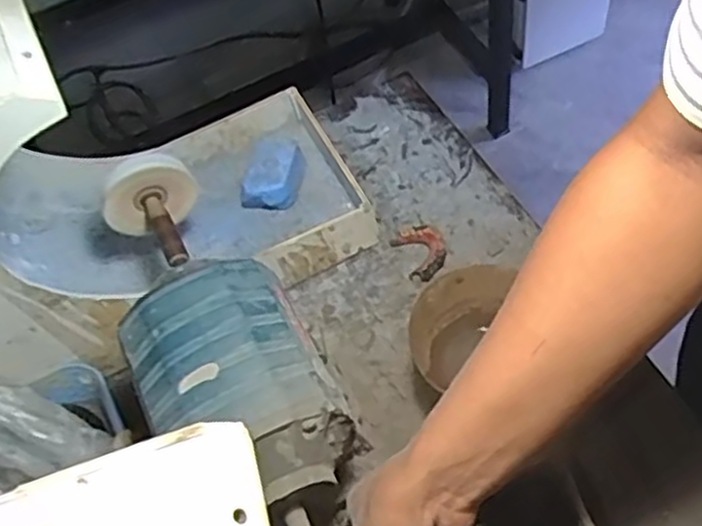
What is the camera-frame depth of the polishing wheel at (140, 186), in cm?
67.9
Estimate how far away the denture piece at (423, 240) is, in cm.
76.8
